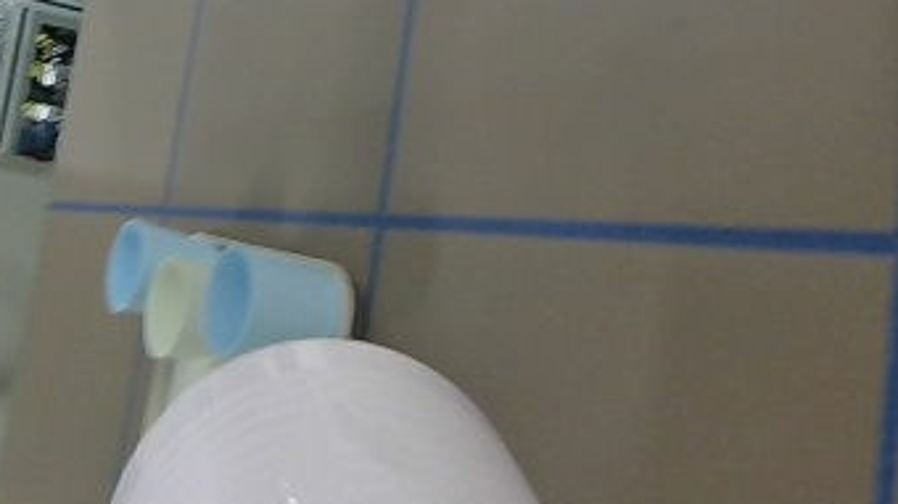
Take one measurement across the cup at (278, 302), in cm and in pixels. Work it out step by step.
Actual size ≈ 10.3 cm
Edge pixels: (207, 302), (352, 302)
Apparent size = 352 - 207 = 145 px
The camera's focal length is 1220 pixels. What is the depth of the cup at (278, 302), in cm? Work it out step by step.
Distance = focal length · actual size / apparent size = 1220 · 10.3 / 145 = 86.7 cm
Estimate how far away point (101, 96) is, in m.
1.459
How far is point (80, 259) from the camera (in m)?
1.398
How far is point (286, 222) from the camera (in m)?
0.969
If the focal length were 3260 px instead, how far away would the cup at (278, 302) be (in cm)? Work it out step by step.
Distance = focal length · actual size / apparent size = 3260 · 10.3 / 145 = 231.6 cm
